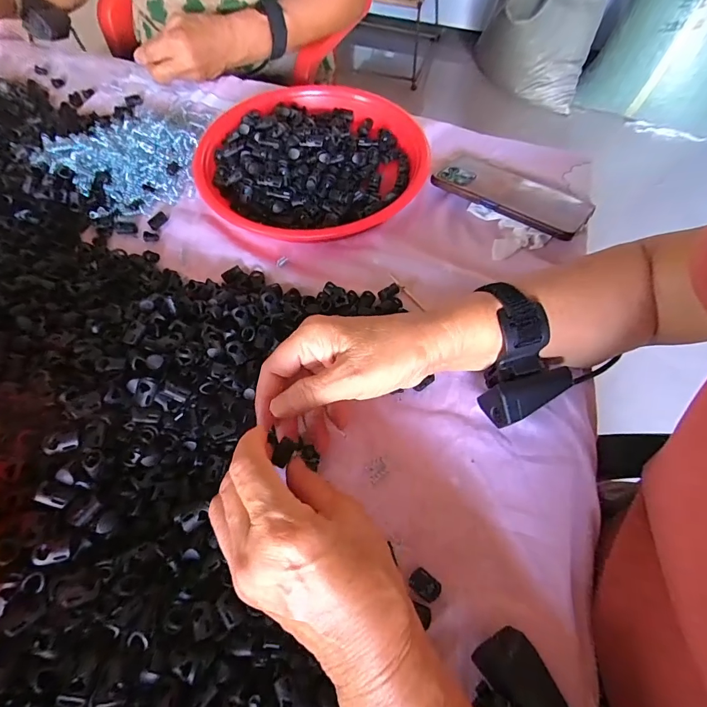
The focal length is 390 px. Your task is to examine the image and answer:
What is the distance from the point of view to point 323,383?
0.25 metres

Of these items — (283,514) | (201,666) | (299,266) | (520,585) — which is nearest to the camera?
(283,514)

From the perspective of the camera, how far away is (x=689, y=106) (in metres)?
1.20

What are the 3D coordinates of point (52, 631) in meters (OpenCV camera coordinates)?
(-0.163, 0.150, 0.212)

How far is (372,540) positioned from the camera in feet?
0.71

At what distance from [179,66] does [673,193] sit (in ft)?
5.15

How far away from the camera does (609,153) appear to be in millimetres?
1375

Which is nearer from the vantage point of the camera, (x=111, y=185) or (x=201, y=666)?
(x=201, y=666)

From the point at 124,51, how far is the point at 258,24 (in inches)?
15.06

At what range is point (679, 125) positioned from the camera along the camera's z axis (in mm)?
1252

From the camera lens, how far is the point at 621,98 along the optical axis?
1271 mm

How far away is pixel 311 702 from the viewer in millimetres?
225

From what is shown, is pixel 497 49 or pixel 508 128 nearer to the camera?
pixel 497 49

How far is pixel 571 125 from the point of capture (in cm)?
138.2

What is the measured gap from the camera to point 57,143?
0.43 metres

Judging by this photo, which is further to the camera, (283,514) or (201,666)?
(201,666)

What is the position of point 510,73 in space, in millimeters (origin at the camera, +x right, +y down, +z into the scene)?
(512, -914, 1279)

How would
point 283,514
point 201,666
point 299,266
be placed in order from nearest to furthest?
point 283,514, point 201,666, point 299,266

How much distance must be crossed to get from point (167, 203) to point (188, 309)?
0.17 meters

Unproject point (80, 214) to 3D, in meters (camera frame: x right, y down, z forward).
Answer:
(-0.285, -0.144, 0.408)

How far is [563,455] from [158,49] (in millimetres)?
649

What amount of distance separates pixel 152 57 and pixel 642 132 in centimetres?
149.8

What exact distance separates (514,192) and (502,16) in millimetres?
1199
